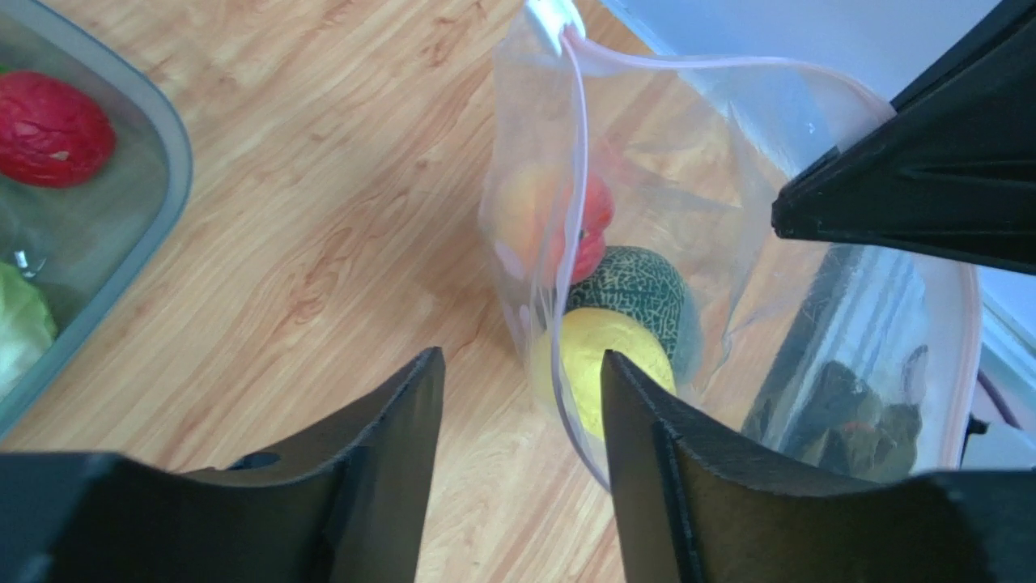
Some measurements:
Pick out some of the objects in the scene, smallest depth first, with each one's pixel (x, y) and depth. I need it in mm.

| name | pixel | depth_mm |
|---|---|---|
| light green vegetable | [27, 327] | 288 |
| red fruit | [53, 134] | 308 |
| gray plastic bin | [87, 244] | 352 |

